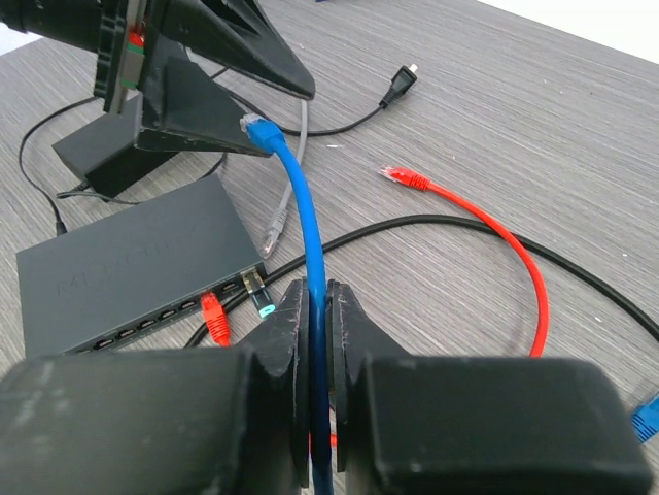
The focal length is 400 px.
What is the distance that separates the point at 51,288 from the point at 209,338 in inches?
4.50

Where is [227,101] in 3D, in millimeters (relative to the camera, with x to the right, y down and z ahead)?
(-65, -91, 252)

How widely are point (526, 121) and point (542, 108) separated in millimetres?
26

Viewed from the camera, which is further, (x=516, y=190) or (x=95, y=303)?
(x=516, y=190)

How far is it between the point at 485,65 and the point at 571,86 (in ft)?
0.30

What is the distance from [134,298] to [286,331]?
0.21m

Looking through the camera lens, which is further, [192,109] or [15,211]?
[15,211]

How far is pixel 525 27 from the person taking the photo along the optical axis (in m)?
0.48

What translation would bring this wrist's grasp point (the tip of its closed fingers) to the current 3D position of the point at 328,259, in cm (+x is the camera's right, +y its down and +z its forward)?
(0.1, -0.9, 15.8)

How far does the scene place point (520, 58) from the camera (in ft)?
1.46

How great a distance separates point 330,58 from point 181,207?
0.26 meters

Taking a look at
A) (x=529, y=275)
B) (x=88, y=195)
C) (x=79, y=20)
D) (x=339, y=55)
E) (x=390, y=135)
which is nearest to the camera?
(x=79, y=20)

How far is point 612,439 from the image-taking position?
0.03 m

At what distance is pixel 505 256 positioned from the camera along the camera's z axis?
0.30 meters

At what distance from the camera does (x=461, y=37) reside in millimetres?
473

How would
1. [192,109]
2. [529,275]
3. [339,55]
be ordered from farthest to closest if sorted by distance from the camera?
[339,55] > [529,275] > [192,109]

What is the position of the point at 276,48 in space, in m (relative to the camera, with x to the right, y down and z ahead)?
(-0.028, -0.101, 0.204)

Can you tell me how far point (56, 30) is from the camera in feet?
0.60

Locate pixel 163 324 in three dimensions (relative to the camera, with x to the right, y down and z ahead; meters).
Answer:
(-0.116, 0.053, 0.278)

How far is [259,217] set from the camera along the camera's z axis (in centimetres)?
33.4

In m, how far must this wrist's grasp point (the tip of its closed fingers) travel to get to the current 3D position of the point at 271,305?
0.13

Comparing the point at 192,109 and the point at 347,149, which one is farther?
the point at 347,149

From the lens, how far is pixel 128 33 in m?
0.17

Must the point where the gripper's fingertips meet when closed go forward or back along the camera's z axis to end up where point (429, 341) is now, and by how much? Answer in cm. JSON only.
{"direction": "forward", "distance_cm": 11.8}

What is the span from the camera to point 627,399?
0.03 meters

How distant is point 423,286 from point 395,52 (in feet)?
1.00

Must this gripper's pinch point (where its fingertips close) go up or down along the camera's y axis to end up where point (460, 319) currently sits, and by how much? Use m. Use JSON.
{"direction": "down", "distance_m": 0.031}
